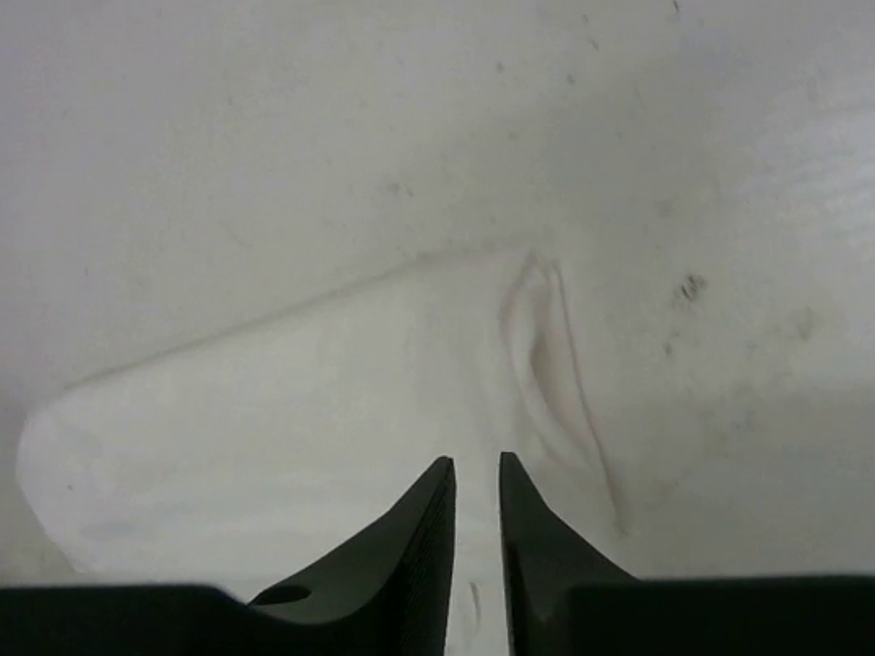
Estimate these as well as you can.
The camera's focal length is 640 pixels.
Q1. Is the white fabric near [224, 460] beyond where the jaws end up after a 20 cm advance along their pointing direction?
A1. No.

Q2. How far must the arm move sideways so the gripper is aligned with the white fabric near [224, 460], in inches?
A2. Roughly 4.9 in to the left for the white fabric near [224, 460].

